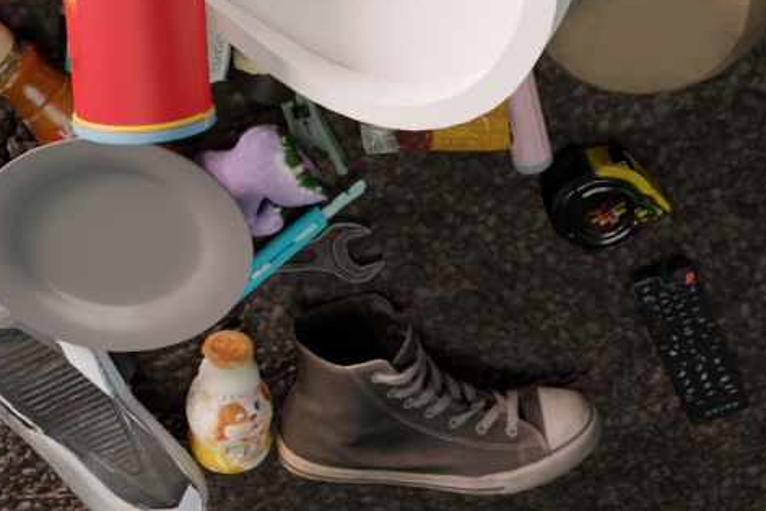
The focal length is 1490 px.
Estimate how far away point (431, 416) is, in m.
1.009
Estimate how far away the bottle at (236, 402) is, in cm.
107.4
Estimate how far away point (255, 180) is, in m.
0.946
